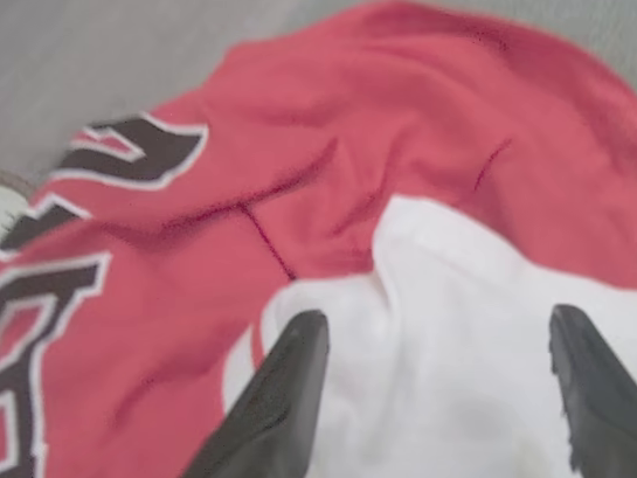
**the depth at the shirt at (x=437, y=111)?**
Looks like 19.1 centimeters.

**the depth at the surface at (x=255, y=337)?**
Looks like 13.4 centimeters.

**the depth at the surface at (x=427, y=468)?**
Looks like 11.5 centimeters.

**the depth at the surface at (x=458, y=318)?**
Looks like 13.6 centimeters.

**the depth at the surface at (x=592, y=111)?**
Looks like 18.3 centimeters.

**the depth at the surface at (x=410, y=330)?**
Looks like 13.5 centimeters.

